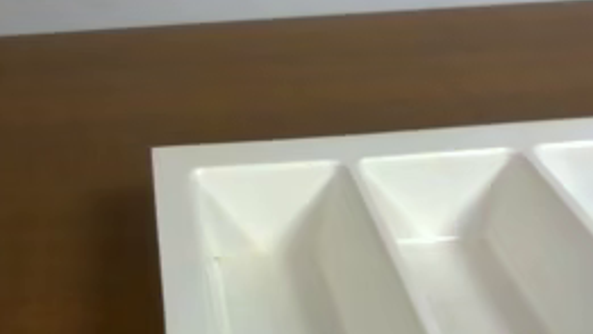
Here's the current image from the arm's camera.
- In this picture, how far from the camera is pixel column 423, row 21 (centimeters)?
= 62.6
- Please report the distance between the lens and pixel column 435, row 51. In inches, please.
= 22.9
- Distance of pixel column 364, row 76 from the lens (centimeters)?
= 54.1
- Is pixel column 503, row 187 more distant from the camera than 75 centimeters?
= no
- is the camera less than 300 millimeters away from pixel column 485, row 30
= no
